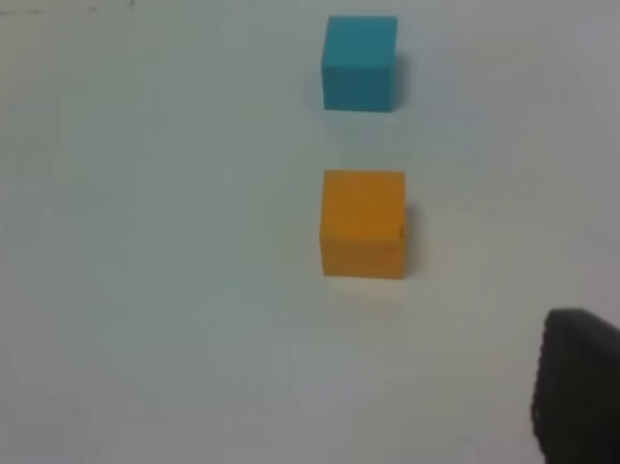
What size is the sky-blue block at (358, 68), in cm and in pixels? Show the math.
Physical span ≈ 5.3 cm
Opposite edges: (358, 110), (360, 16)
Apparent span = √((360 − 358)² + (110 − 16)²) = 94 px
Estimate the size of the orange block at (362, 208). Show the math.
Physical span ≈ 5.0 cm
Opposite edges: (361, 275), (364, 171)
Apparent span = √((364 − 361)² + (275 − 171)²) = 104 px
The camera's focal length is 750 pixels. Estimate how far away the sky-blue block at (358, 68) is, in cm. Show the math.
Distance from the camera = focal length × physical span / apparent span = 750 × 5.3 / 94 = 42.3 cm
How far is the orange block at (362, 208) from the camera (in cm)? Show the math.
Distance from the camera = focal length × physical span / apparent span = 750 × 5.0 / 104 = 36.1 cm
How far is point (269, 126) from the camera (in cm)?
43.6
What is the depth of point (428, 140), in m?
0.414
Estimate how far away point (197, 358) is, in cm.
35.9
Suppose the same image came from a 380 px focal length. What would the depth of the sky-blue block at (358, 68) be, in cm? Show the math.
Distance from the camera = focal length × physical span / apparent span = 380 × 5.3 / 94 = 21.4 cm
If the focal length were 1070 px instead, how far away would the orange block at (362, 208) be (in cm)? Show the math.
Distance from the camera = focal length × physical span / apparent span = 1070 × 5.0 / 104 = 51.4 cm
